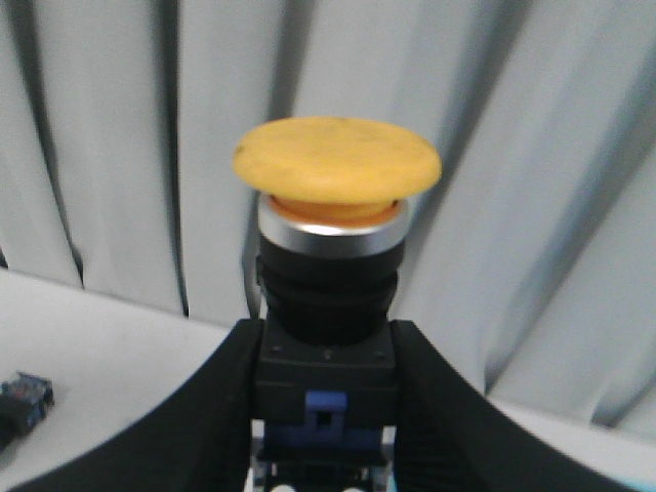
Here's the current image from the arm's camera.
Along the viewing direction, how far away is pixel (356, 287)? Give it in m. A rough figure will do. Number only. 0.09
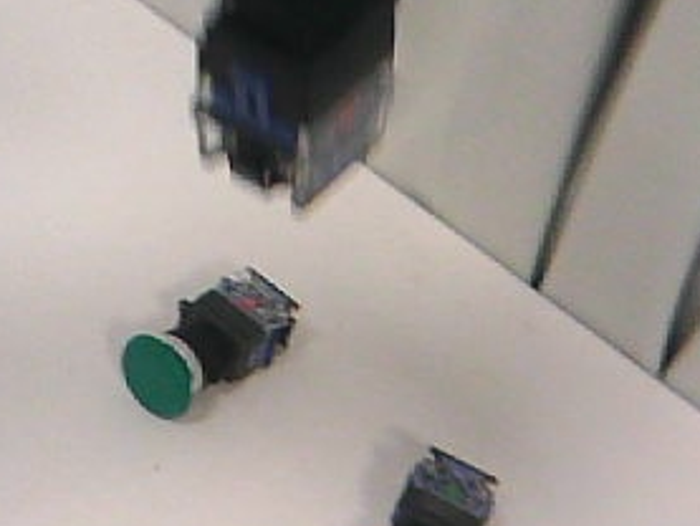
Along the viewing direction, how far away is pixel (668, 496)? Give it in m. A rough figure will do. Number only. 0.57
